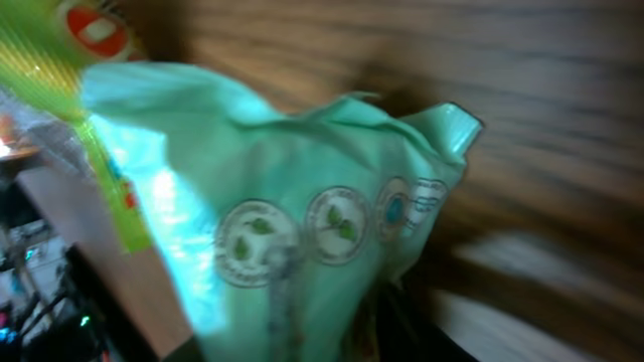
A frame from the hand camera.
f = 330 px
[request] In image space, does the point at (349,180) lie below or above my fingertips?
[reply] above
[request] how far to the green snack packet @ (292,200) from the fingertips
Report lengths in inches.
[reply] 2 in
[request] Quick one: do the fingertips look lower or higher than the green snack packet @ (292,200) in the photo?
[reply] lower
